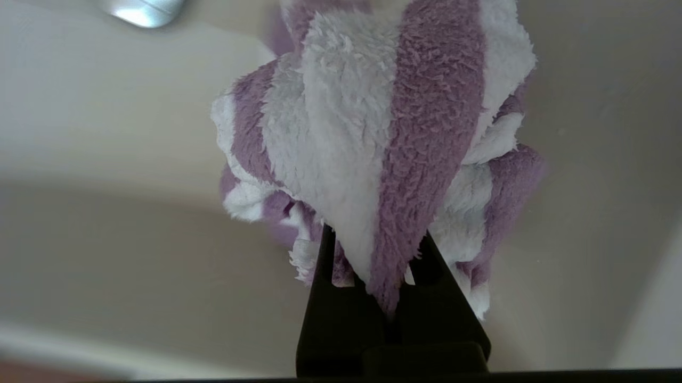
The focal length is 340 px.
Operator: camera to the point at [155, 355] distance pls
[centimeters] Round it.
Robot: approx. 19 centimeters
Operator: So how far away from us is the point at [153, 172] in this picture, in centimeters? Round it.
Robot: approx. 25 centimeters
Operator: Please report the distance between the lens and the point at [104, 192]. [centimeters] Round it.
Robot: approx. 27 centimeters
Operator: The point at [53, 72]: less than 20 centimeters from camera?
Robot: no
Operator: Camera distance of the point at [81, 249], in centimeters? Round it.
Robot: approx. 24 centimeters
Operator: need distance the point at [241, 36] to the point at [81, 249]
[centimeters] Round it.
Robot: approx. 18 centimeters
